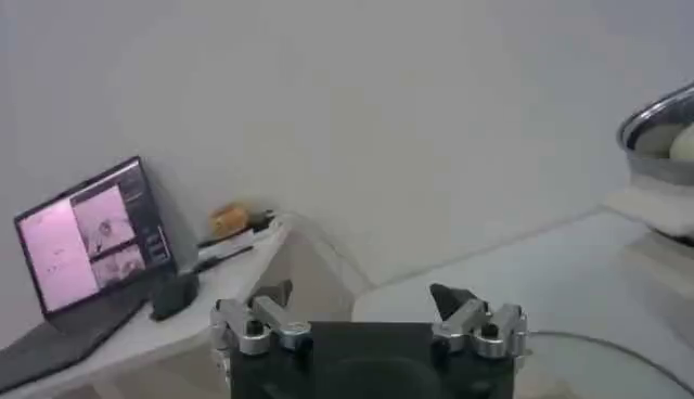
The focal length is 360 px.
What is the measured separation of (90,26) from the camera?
680mm

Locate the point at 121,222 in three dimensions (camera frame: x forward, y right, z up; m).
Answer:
(0.741, -0.471, -0.039)

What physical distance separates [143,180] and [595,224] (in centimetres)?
85.6

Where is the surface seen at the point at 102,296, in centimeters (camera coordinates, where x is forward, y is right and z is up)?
(75.0, -51.9, -19.5)

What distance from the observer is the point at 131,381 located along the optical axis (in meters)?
0.87

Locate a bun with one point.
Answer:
[683,142]

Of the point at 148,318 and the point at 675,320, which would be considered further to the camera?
the point at 148,318

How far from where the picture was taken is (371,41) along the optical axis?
0.61 m

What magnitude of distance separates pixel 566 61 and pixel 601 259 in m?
0.32

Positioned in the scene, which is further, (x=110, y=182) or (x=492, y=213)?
(x=110, y=182)

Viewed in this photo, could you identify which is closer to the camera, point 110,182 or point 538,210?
point 538,210

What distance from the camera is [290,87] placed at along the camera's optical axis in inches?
25.81

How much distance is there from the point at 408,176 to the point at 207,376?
0.66 metres

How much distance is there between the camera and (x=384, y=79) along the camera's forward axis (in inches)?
24.72

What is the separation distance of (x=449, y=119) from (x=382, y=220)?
22.3 cm

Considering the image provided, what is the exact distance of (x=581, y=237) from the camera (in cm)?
59.2

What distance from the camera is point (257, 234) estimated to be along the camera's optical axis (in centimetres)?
64.7

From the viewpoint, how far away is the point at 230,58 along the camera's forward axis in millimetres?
657
